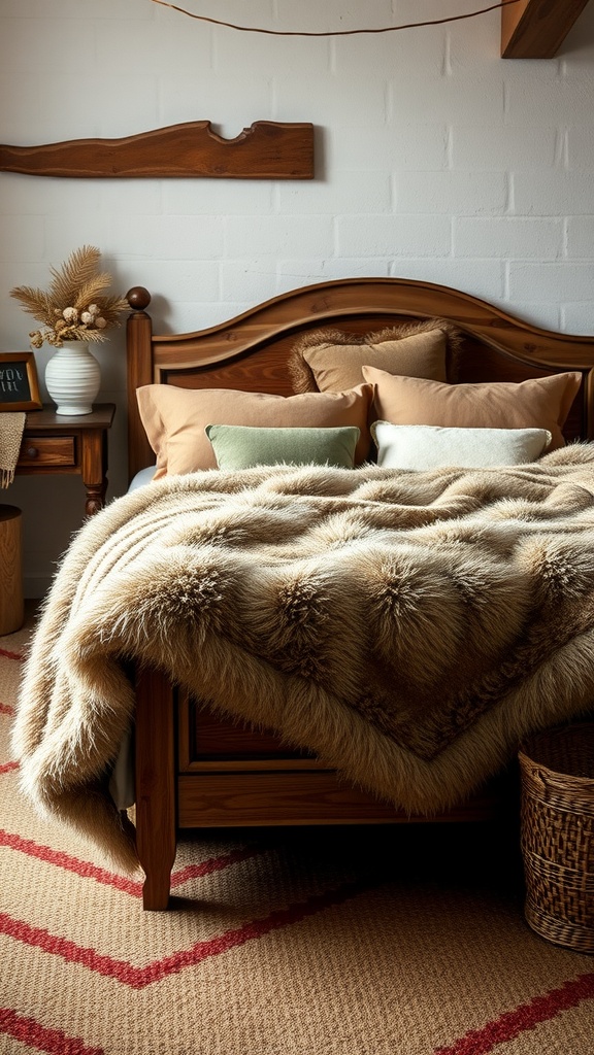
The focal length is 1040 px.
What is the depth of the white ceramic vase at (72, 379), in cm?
330.1
